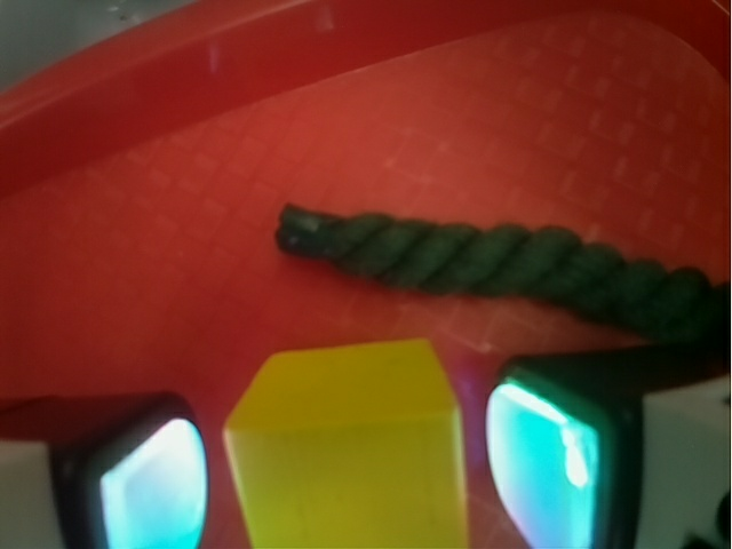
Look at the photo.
Tell me the distance between pixel (144, 151) and pixel (181, 233). (Unit: inches) Round it.
Answer:
roughly 1 inch
From this vantage point, how far off is pixel (181, 233) in inches? Round it.
Answer:
roughly 3 inches
Give the 3D distance separating pixel (164, 317) and pixel (424, 273). (Unit: inches) Round it.
Answer:
roughly 2 inches
How far is pixel (164, 317) from me, looking through this camera in inches? Round it.
Answer:
roughly 3 inches
If you measured straight from pixel (134, 380) to pixel (483, 61) with a ruler, what would you get in inches? Round it.
Answer:
roughly 4 inches
